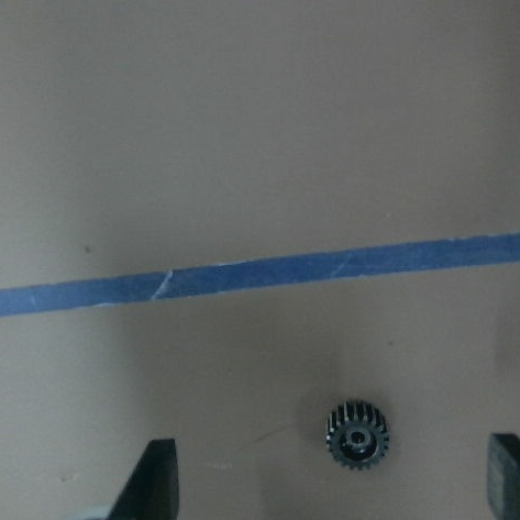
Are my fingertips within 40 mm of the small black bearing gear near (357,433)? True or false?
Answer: True
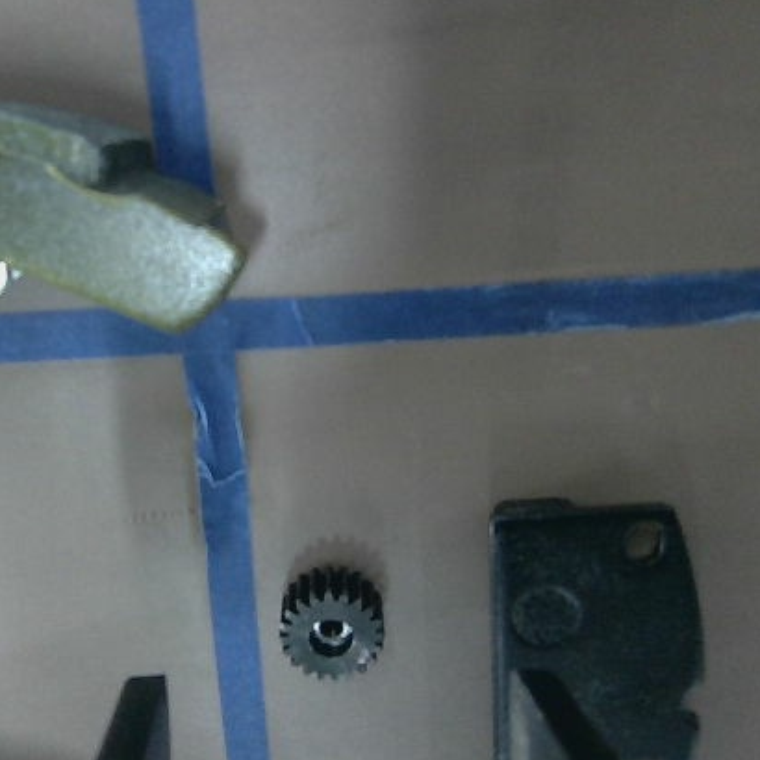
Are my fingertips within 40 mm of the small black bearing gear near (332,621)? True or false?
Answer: True
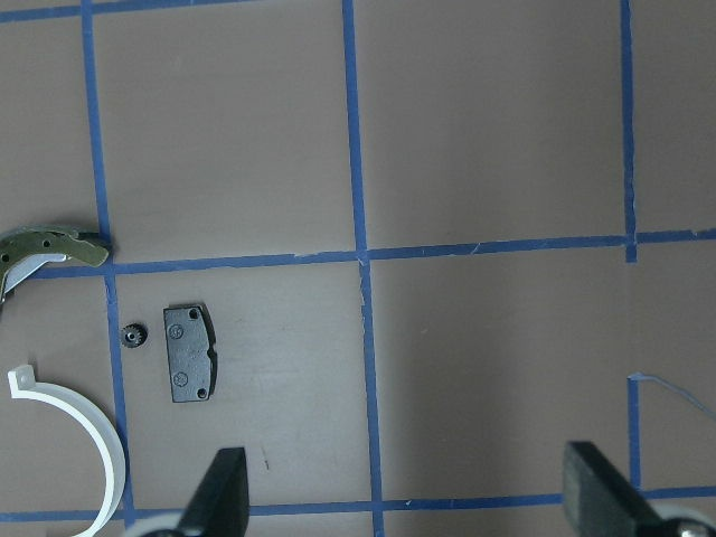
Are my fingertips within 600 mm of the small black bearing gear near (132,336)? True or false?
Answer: True
